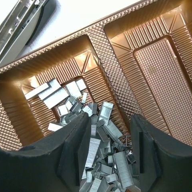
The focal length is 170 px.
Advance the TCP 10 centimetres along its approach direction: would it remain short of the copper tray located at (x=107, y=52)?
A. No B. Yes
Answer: A.
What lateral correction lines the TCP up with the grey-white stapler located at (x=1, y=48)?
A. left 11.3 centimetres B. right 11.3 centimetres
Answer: A.
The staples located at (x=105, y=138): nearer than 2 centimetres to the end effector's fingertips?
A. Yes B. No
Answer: B.
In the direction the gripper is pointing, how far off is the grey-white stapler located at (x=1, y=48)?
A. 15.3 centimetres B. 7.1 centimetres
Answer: B.
